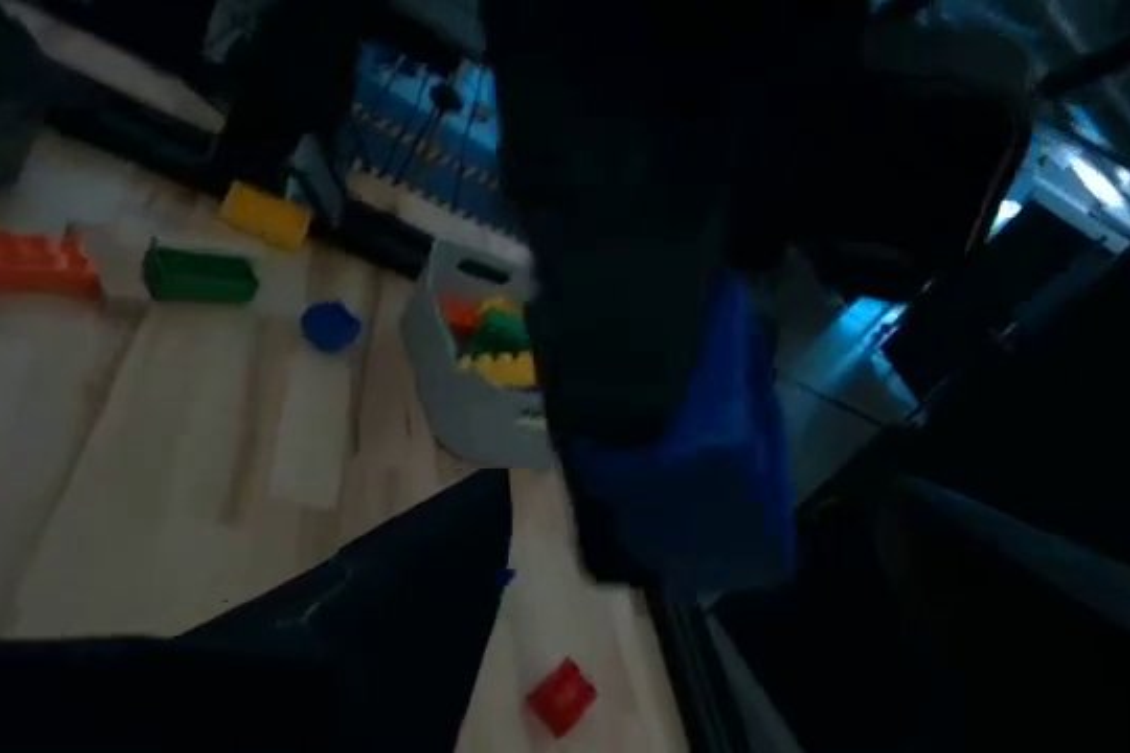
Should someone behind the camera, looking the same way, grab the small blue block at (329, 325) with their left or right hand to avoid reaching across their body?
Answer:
Left
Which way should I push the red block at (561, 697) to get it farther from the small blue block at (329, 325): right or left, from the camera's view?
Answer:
Right
